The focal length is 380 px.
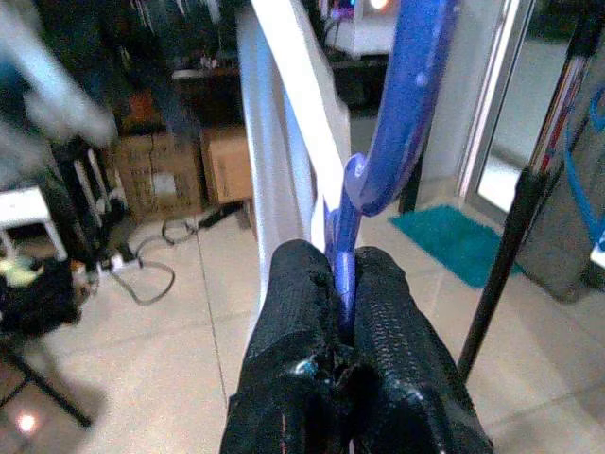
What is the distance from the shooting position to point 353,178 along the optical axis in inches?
2.59

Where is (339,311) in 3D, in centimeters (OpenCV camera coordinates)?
(0.7, 1.7, 7.3)

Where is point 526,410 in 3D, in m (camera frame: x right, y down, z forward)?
(0.544, 0.451, 0.919)

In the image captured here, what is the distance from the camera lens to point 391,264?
0.275 feet

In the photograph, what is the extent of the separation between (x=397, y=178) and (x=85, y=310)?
1356mm

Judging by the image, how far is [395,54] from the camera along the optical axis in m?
0.056

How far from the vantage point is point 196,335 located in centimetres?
109.2

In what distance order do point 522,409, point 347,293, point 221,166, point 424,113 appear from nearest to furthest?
point 424,113
point 347,293
point 522,409
point 221,166

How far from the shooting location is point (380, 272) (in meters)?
0.078

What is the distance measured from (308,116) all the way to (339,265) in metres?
0.042

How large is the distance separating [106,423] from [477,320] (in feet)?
2.839

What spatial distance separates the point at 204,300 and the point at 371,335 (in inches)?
47.46

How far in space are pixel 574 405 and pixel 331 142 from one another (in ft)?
3.788

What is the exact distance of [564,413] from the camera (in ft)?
2.986

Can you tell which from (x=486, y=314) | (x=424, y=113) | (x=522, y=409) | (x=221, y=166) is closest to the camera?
(x=424, y=113)

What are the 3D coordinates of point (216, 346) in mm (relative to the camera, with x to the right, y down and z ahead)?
(-236, 341, 1058)

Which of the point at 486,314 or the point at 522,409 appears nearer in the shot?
the point at 486,314

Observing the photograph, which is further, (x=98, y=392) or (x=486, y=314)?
(x=98, y=392)

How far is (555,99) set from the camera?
15.65 inches

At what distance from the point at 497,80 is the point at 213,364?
1.420m

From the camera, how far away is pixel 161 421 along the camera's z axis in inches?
35.42

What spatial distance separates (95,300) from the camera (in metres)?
1.225

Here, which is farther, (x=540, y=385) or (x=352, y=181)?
(x=540, y=385)
